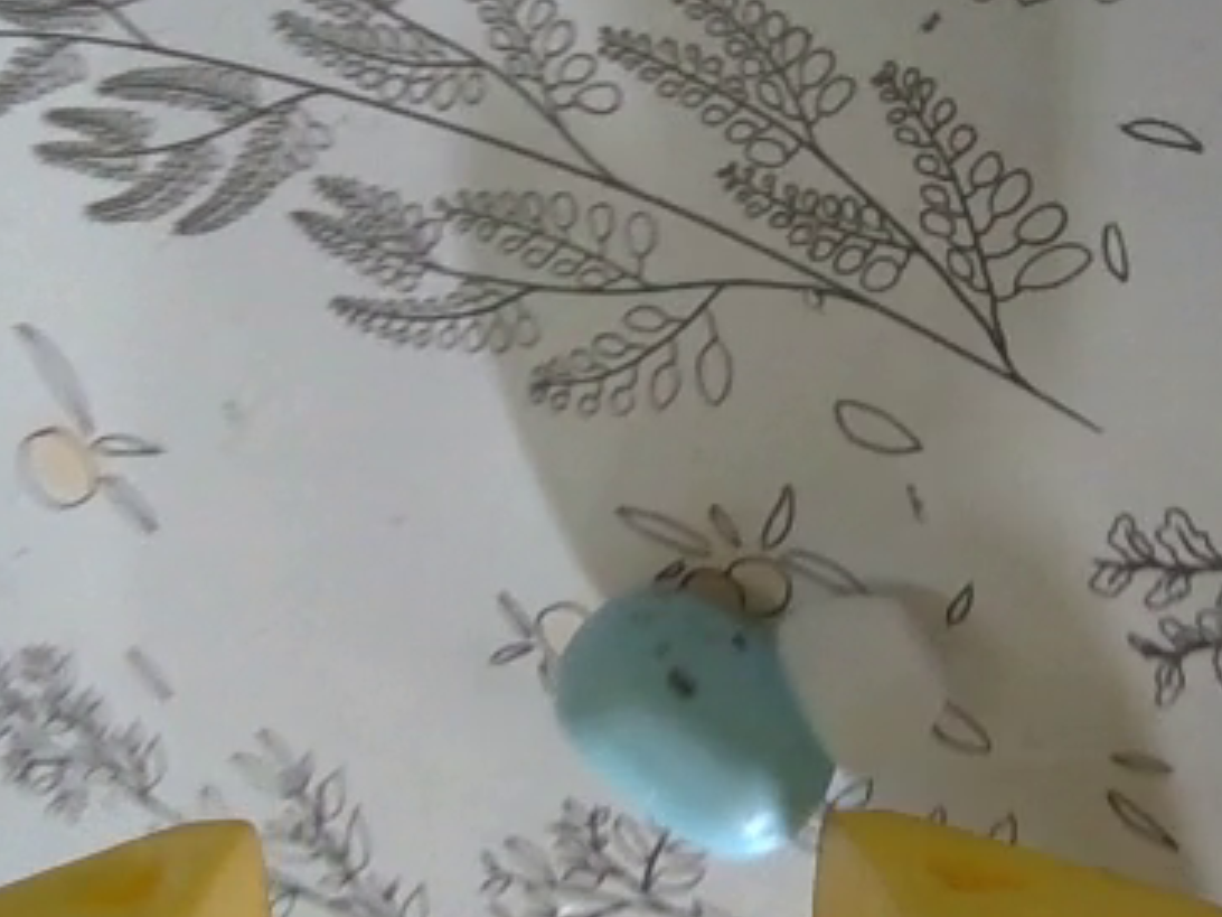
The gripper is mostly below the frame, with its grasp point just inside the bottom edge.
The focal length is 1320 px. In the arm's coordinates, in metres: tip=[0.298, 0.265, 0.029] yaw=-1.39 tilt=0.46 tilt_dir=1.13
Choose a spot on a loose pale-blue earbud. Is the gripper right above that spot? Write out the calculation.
Loose pale-blue earbud: pixel (693, 720)
Spot straight below the gripper: (597, 804)
Offset right in the image ≈ 0.008 m
Offset up in the image ≈ 0.009 m
Image right, in the arm's axes = (cos(yaw), sin(yaw)) = (cos(-1.39), sin(-1.39)) = (0.180, -0.984)
Image up, in the arm's axes = (-sin(yaw), cos(yaw)) = (0.984, 0.180)
Move = offset right × image right + offset up × image up = 0.008 × (0.180, -0.984) + 0.009 × (0.984, 0.180) = (0.010, -0.006) m
New position = tip + move = (0.298, 0.265) + (0.010, -0.006) = (0.308, 0.259) m
Length of the move = √(0.010² + (-0.006)²) = 0.012 m
Lined up (within 0.02 m)? 0.012 < 0.02, so yes
